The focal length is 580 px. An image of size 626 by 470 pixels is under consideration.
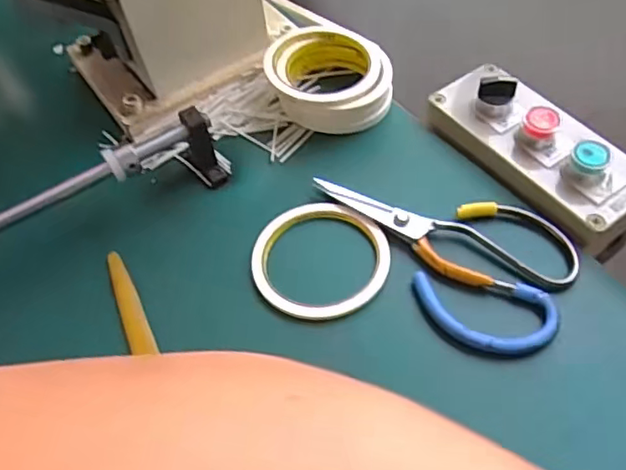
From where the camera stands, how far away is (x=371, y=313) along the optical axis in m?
0.371

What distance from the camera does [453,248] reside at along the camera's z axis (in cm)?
38.5

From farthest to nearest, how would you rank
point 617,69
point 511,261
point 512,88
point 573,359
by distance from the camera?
point 617,69, point 512,88, point 511,261, point 573,359

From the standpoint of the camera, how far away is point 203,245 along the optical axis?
40.9cm

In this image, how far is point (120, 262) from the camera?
40.8 cm

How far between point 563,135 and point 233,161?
0.255 metres

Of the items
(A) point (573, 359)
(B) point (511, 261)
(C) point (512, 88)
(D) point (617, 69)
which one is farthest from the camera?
(D) point (617, 69)

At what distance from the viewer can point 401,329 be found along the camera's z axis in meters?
0.363

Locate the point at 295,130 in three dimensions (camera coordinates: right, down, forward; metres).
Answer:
(-0.014, -0.085, 0.470)

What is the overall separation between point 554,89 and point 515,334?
0.696 meters

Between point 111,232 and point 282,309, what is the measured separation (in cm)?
13.9

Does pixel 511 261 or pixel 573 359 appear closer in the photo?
pixel 573 359

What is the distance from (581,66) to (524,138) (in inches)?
22.35

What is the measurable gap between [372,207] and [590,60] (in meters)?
0.650

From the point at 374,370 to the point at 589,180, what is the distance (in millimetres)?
202

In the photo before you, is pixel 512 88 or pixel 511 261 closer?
pixel 511 261

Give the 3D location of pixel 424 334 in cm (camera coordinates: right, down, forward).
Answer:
(7.0, 6.2, 35.9)

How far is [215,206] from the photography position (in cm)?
43.2

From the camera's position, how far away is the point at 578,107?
0.913 metres

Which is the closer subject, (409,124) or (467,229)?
(467,229)

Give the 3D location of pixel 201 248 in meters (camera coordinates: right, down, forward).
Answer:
(-0.078, 0.010, 0.408)

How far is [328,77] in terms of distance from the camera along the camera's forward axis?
51.3 cm

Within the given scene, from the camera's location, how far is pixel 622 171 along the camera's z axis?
0.405m
